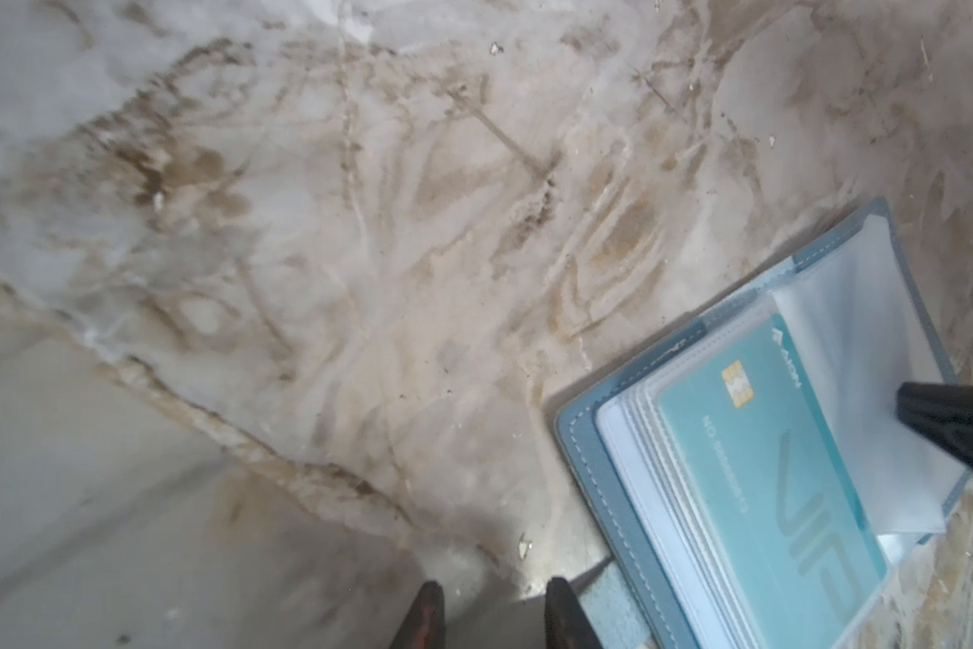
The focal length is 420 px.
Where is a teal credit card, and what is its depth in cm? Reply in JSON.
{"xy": [742, 415], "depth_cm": 12.0}
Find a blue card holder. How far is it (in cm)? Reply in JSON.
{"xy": [575, 422], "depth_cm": 10.8}
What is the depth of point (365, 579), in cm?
9.5
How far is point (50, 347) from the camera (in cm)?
8.2
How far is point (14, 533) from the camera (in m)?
0.078
